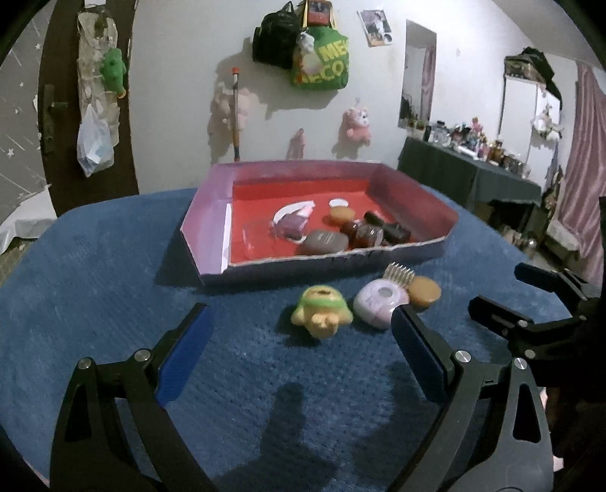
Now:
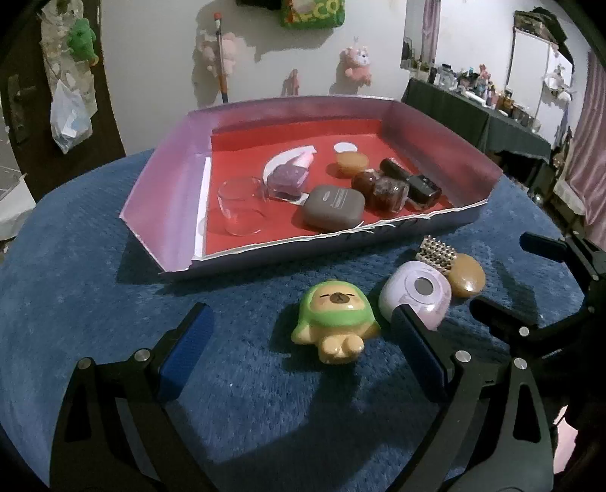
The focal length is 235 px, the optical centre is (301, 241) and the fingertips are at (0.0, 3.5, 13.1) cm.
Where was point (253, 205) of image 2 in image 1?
[266, 241]
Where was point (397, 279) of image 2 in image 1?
[366, 288]
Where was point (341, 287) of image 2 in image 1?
[325, 288]
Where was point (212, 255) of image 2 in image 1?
[241, 263]
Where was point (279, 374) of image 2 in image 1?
[281, 347]
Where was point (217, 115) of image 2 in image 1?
[238, 169]
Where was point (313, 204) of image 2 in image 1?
[309, 241]
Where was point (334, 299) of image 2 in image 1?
[320, 293]
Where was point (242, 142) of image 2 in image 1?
[257, 193]
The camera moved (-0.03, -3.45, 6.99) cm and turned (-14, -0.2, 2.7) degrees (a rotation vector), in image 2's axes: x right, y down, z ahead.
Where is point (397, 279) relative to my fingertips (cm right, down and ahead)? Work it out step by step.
Same point in image 1: (366, 288)
Lens distortion: small
Without the rotation = (366, 288) rotated by (14, 0.2, -2.7) degrees = (367, 227)
Disparity in y = 227 - 279 = -52 px
Pixels from centre = 227 - 241 = -14 px
Depth = (focal length × move down - pixels from centre × move ahead) / disparity = (235 × (-3.45) - (-14) × 6.99) / (-52) = (-810.75 - (-97.86)) / (-52) = -712.89 / (-52) = 13.7 cm
Right of the camera ≈ 6.0 cm
Down from the camera ≈ 2.4 cm
From the fingertips = (right, down, depth) - fingertips = (6.0, 2.4, 13.7) - (0.0, 3.5, 13.1) = (6.0, -1.1, 0.6) cm
Between the fingers? no
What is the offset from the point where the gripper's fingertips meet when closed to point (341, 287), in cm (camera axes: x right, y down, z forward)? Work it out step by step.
Same point in image 1: (325, 288)
Lens distortion: small
Without the rotation = (325, 288) rotated by (14, 0.2, -2.7) degrees = (326, 229)
Disparity in y = 229 - 287 = -58 px
Pixels from centre = 229 - 241 = -12 px
Depth = (focal length × move down - pixels from centre × move ahead) / disparity = (235 × (-3.45) - (-12) × 6.99) / (-58) = (-810.75 - (-83.88)) / (-58) = -726.87 / (-58) = 12.5 cm
Right of the camera = (x - centre x) × depth / focal length = (341 - 301) × 12.5 / 235 = 2.1 cm
Down from the camera = (y - centre y) × depth / focal length = (287 - 241) × 12.5 / 235 = 2.4 cm
From the fingertips = (right, down, depth) - fingertips = (2.1, 2.4, 12.5) - (0.0, 3.5, 13.1) = (2.1, -1.1, -0.6) cm
Between the fingers? maybe
